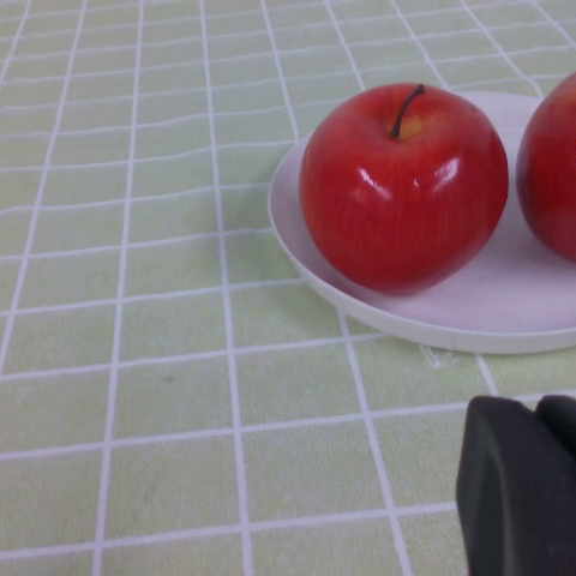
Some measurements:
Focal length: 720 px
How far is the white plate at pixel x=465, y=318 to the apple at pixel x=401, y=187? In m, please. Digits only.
0.069
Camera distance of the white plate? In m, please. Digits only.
0.297
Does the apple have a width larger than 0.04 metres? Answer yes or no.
Yes.
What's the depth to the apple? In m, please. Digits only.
0.262
